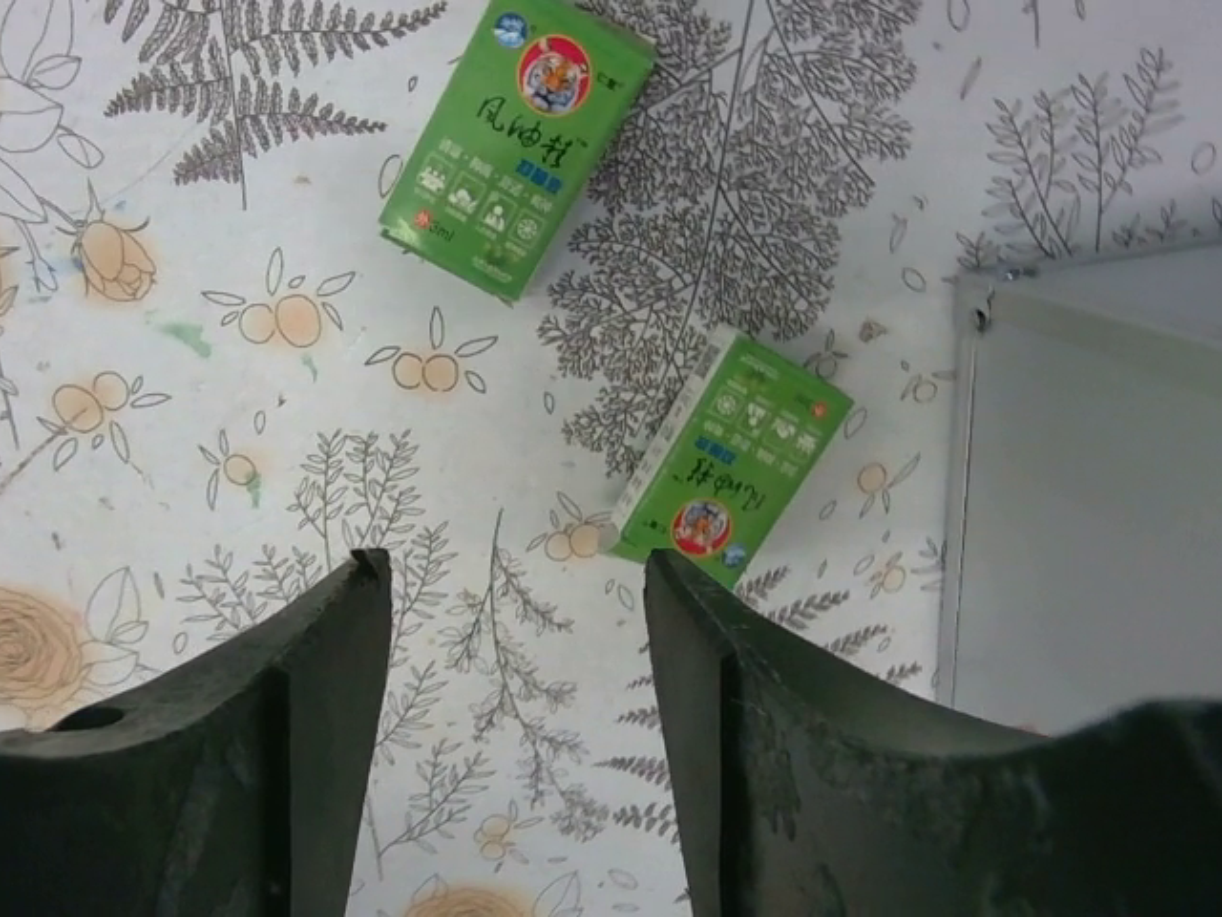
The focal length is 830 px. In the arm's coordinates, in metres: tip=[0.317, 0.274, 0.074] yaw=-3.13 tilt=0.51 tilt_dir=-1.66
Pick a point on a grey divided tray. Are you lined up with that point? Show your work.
Grey divided tray: pixel (1135, 526)
Where the gripper would land: (504, 441)
Gap right in the picture ≈ 0.123 m
Gap up in the picture ≈ 0.001 m
Picture right, in the arm's axes = (cos(yaw), sin(yaw)) = (cos(-3.13), sin(-3.13)) = (-1.000, -0.012)
Picture up, in the arm's axes = (-sin(yaw), cos(yaw)) = (0.012, -1.000)
Move = gap right * picture right + gap up * picture up = 0.123 * (-1.000, -0.012) + 0.001 * (0.012, -1.000) = (-0.123, -0.002) m
Target = tip + move = (0.317, 0.274) + (-0.123, -0.002) = (0.194, 0.272) m
Length of the move = sqrt((-0.123)^2 + (-0.002)^2) = 0.123 m
Lined up (within 0.02 m)? 0.123 >= 0.02, so no
